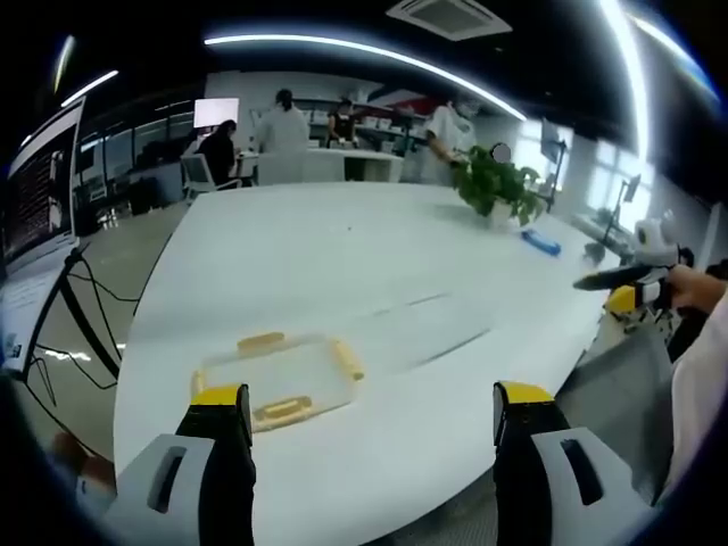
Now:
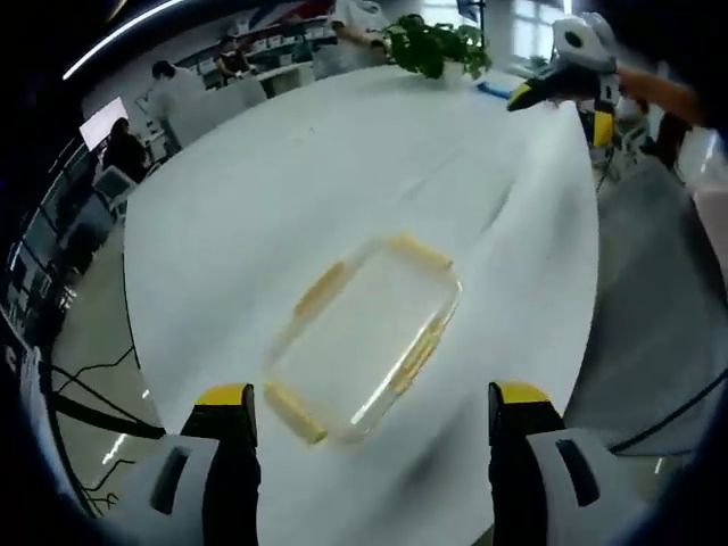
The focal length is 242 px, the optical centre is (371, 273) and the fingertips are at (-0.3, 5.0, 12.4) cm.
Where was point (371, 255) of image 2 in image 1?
[310, 343]
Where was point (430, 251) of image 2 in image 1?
[349, 362]
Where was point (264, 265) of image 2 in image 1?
[244, 309]
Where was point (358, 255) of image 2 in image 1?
[301, 338]
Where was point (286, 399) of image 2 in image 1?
[201, 385]
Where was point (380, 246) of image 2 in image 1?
[321, 340]
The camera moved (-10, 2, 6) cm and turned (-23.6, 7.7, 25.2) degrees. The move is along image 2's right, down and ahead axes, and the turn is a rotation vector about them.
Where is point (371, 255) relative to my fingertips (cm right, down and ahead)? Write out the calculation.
In image 1: (310, 343)
Lens distortion: small
With the camera's turn undone = (310, 343) rotated by (23.6, -7.7, -25.2) degrees = (293, 271)
Parallax in x = 293 - 371 = -78 px
Pixels from centre = 293 - 371 = -78 px
Depth = (focal length * move right - pixels from centre * move ahead) / parallax = (242 * (-10) - (-78) * 6) / (-78) = (-2420 - (-468)) / (-78) = -1952 / (-78) = 25.0 cm
Right of the camera = (x - centre x) * depth / focal length = (371 - 371) * 25.0 / 242 = 0.0 cm
Down from the camera = (y - centre y) * depth / focal length = (255 - 273) * 25.0 / 242 = -1.9 cm
From the fingertips = (right, down, depth) - fingertips = (0.0, -1.9, 25.0) - (-0.3, 5.0, 12.4) = (0.3, -6.9, 12.6) cm
Is that point where the fingertips would close? no
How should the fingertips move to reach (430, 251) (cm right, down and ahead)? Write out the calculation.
In image 1: (349, 362)
Lens distortion: small
With the camera's turn undone = (349, 362) rotated by (23.6, -7.7, -25.2) degrees = (336, 270)
Parallax in x = 336 - 430 = -94 px
Pixels from centre = 336 - 371 = -35 px
Depth = (focal length * move right - pixels from centre * move ahead) / parallax = (242 * (-10) - (-35) * 6) / (-94) = (-2420 - (-210)) / (-94) = -2210 / (-94) = 23.5 cm
Right of the camera ≈ 5.9 cm
Down from the camera ≈ -2.1 cm
From the fingertips = (right, down, depth) - fingertips = (5.9, -2.1, 23.5) - (-0.3, 5.0, 12.4) = (6.2, -7.1, 11.1) cm
Is that point where the fingertips would close? no
